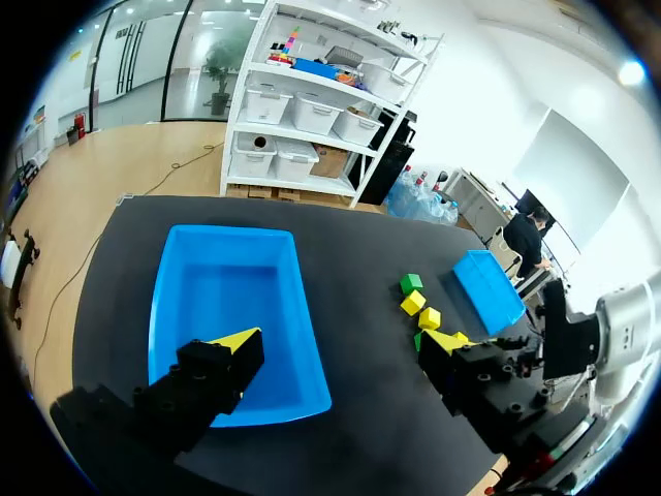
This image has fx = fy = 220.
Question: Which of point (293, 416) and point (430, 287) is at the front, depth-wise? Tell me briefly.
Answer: In the comparison between point (293, 416) and point (430, 287), the closer to the camera is point (293, 416).

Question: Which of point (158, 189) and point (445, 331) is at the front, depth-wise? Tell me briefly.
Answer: In the comparison between point (158, 189) and point (445, 331), the closer to the camera is point (445, 331).

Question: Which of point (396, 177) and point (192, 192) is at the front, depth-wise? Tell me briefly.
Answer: In the comparison between point (396, 177) and point (192, 192), the closer to the camera is point (192, 192).

